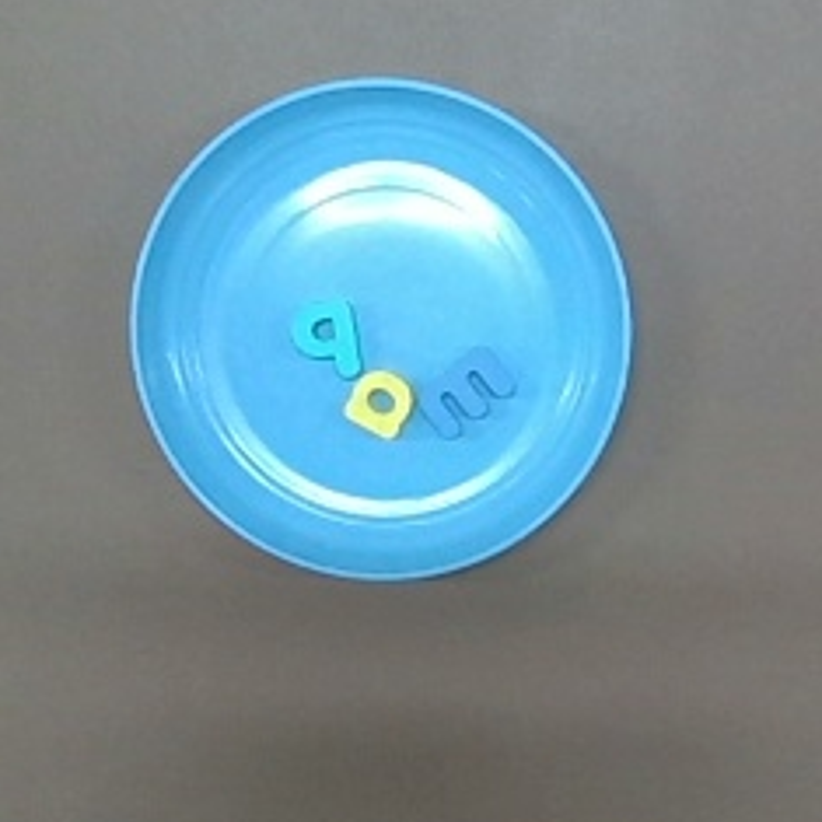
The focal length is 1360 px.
Q1. Grasp planning: width of the blue plate? Answer in a sentence.
A1. The blue plate is roughly 19.7 centimeters across.

